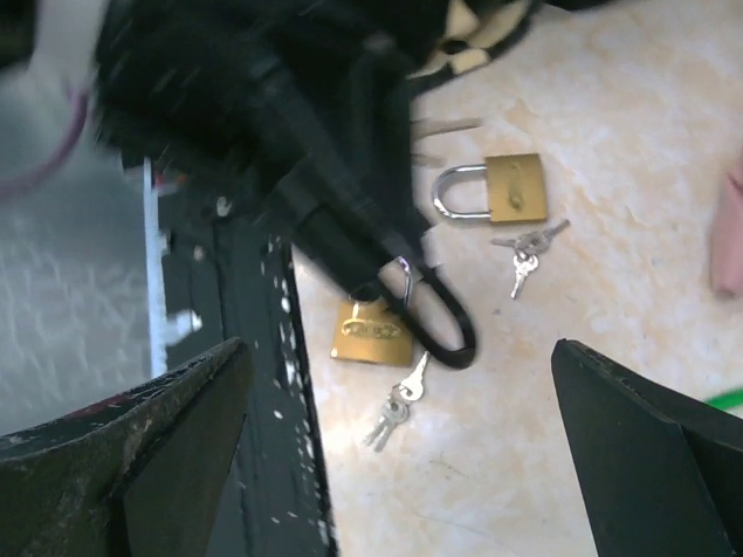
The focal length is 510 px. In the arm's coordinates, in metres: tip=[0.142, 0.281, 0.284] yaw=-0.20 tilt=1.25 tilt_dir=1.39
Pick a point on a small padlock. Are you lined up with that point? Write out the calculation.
Small padlock: at (372, 337)
Spot straight below the gripper: (424, 432)
Offset right in the picture ≈ -0.043 m
Offset up in the picture ≈ 0.074 m
Picture right, in the arm's axes = (cos(yaw), sin(yaw)) = (cos(-0.20), sin(-0.20)) = (0.980, -0.199)
Picture up, in the arm's axes = (-sin(yaw), cos(yaw)) = (0.199, 0.980)
Move = offset right × picture right + offset up × picture up = -0.043 × (0.980, -0.199) + 0.074 × (0.199, 0.980) = (-0.027, 0.081) m
New position = tip + move = (0.142, 0.281) + (-0.027, 0.081) = (0.115, 0.362) m
Distance to move = √((-0.027)² + 0.081²) = 0.085 m
Lined up (within 0.02 m)? 0.085 ≥ 0.02, so no
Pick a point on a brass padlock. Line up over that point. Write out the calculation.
Brass padlock: at (510, 171)
Spot straight below the gripper: (424, 432)
Offset right in the picture ≈ 0.079 m
Offset up in the picture ≈ 0.225 m
Picture right, in the arm's axes = (cos(yaw), sin(yaw)) = (cos(-0.20), sin(-0.20)) = (0.980, -0.199)
Picture up, in the arm's axes = (-sin(yaw), cos(yaw)) = (0.199, 0.980)
Move = offset right × picture right + offset up × picture up = 0.079 × (0.980, -0.199) + 0.225 × (0.199, 0.980) = (0.122, 0.205) m
New position = tip + move = (0.142, 0.281) + (0.122, 0.205) = (0.264, 0.486) m
Distance to move = √(0.122² + 0.205²) = 0.239 m
Already lined up (within 0.02 m)? 0.239 ≥ 0.02, so no
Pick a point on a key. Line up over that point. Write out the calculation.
Key: at (527, 261)
Spot straight below the gripper: (424, 432)
Offset right in the picture ≈ 0.089 m
Offset up in the picture ≈ 0.143 m
Picture right, in the arm's axes = (cos(yaw), sin(yaw)) = (cos(-0.20), sin(-0.20)) = (0.980, -0.199)
Picture up, in the arm's axes = (-sin(yaw), cos(yaw)) = (0.199, 0.980)
Move = offset right × picture right + offset up × picture up = 0.089 × (0.980, -0.199) + 0.143 × (0.199, 0.980) = (0.116, 0.122) m
New position = tip + move = (0.142, 0.281) + (0.116, 0.122) = (0.258, 0.403) m
Distance to move = √(0.116² + 0.122²) = 0.168 m
Already lined up (within 0.02 m)? 0.168 ≥ 0.02, so no
